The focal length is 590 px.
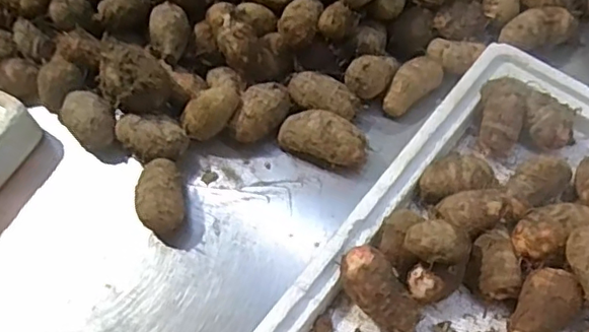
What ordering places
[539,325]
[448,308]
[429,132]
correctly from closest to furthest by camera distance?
[539,325]
[448,308]
[429,132]

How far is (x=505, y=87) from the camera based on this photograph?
51.4cm

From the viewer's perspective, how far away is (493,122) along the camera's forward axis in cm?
51.2

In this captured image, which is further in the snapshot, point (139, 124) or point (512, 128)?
point (139, 124)

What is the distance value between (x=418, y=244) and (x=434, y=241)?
0.012 metres

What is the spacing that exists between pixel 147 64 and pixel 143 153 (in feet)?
0.268

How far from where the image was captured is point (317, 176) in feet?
1.834

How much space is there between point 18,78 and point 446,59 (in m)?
0.429

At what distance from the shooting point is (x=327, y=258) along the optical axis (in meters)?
0.467

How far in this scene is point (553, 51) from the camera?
59.0 centimetres

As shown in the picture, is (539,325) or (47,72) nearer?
(539,325)

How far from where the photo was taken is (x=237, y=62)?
567 millimetres

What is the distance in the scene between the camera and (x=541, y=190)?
0.478m

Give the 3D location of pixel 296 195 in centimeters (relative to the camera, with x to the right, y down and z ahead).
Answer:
(0.3, 2.8, 55.2)

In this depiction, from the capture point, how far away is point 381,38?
59.0 cm

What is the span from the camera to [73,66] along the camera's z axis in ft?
1.949

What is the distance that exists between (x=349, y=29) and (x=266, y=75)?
0.302ft

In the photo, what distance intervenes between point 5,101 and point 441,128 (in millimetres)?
405

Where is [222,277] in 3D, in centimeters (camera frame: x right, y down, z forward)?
(-6.2, 9.8, 52.5)

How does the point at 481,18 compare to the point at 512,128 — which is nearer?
the point at 512,128

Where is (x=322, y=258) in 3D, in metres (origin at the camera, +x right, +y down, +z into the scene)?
(0.023, 0.073, 0.466)

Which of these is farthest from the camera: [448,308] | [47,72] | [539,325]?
[47,72]

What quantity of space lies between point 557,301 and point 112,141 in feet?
1.368
